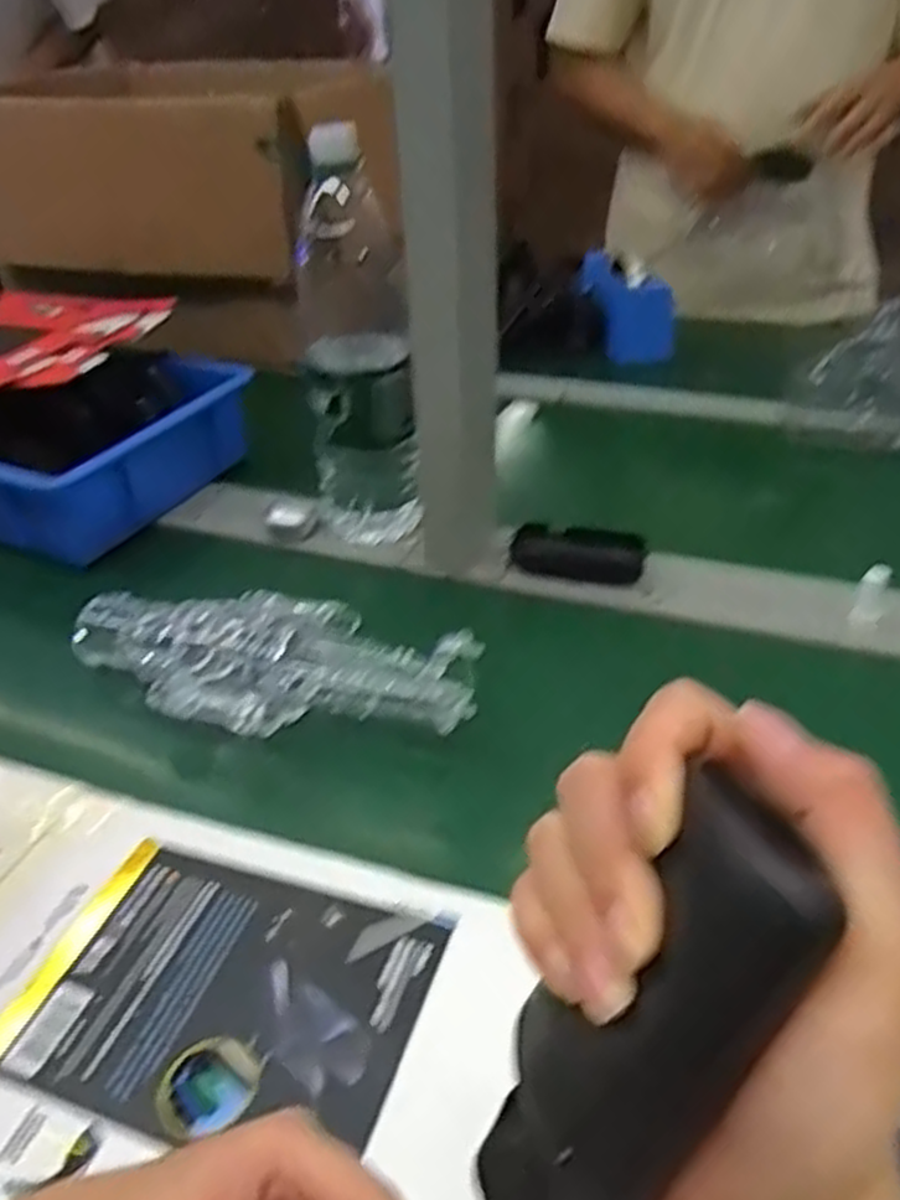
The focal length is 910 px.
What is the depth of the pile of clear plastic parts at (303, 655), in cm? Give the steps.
Opposite edges: (72, 650), (482, 650)
Physical size ≈ 28.2 cm
Apparent size = 482 - 72 = 410 px
Distance from the camera = focal length × physical size / apparent size = 910 × 28.2 / 410 = 62.6 cm
